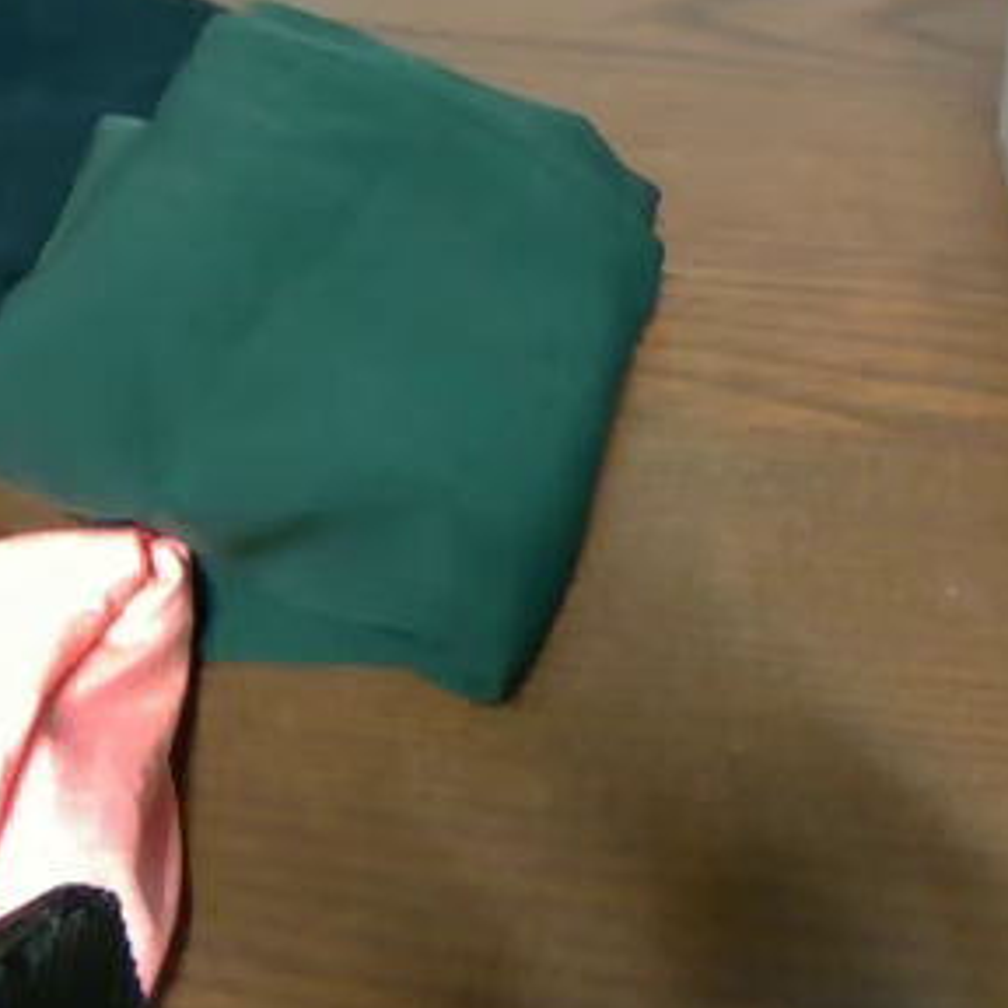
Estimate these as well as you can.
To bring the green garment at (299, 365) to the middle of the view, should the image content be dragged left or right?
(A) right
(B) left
(A)
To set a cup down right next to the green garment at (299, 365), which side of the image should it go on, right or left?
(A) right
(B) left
(B)
